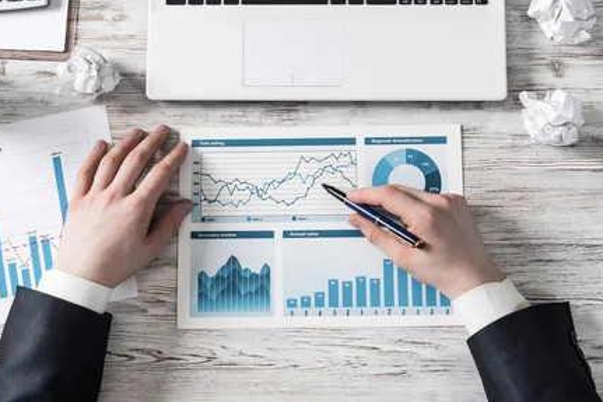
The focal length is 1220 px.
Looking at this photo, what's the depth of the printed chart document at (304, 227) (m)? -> Approximately 1.29 meters.
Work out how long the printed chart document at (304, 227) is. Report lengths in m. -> Approximately 0.30 meters.
